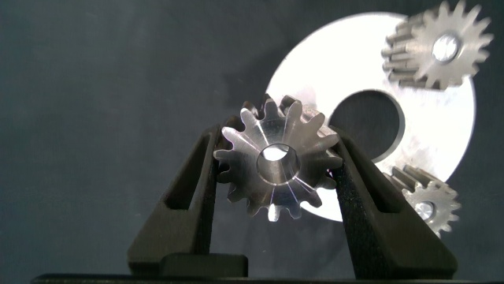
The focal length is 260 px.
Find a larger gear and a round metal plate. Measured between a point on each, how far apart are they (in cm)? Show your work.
Larger gear: at (429, 196), depth ≈ 14.8 cm
Round metal plate: at (329, 69), depth ≈ 15.6 cm
Difference across the image ≈ 9.4 cm
Depth difference = 15.6 − 14.8 = 0.8 cm
Total distance = √(difference across the image² + depth difference²) = √(9.4² + 0.8²) = 9.4 cm
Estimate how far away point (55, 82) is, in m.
0.168
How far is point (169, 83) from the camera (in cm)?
16.7
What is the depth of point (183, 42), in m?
0.161
